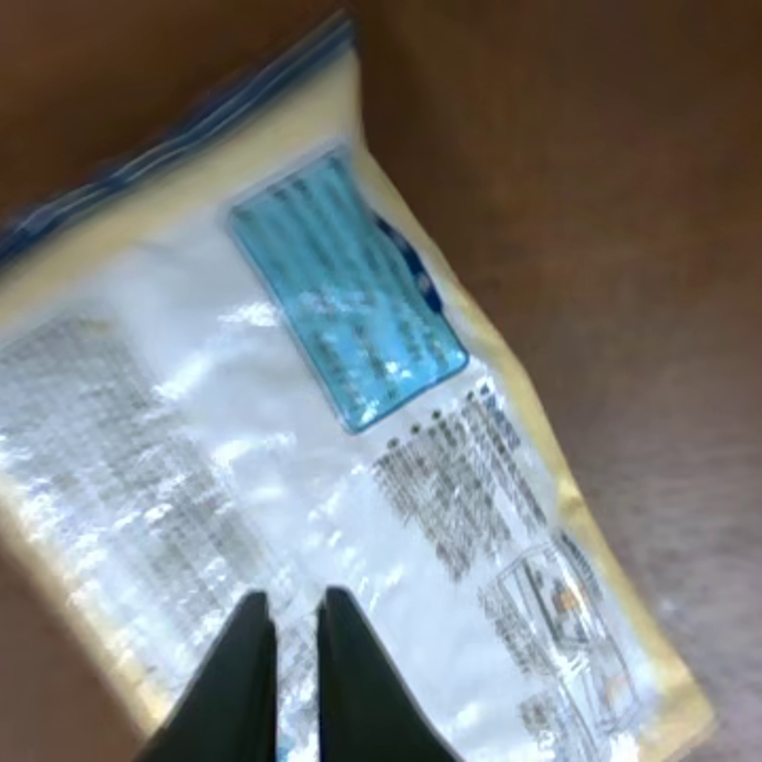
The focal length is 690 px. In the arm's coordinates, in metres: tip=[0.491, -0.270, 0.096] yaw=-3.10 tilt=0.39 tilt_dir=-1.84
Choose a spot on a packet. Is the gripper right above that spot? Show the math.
Packet: pixel (257, 424)
Going straight down, the gripper lands at: (261, 490)
Offset right in the picture ~ 0.000 m
Offset up in the picture ~ 0.017 m
Picture right, in the arm's axes = (cos(yaw), sin(yaw)) = (cos(-3.10), sin(-3.10)) = (-0.999, -0.042)
Picture up, in the arm's axes = (-sin(yaw), cos(yaw)) = (0.042, -0.999)
Move = offset right * picture right + offset up * picture up = 0.000 * (-0.999, -0.042) + 0.017 * (0.042, -0.999) = (0.001, -0.017) m
New position = tip + move = (0.491, -0.270) + (0.001, -0.017) = (0.492, -0.287) m
Distance to move = sqrt(0.001**2 + (-0.017)**2) = 0.017 m
Lined up (within 0.02 m)? 0.017 < 0.02, so yes
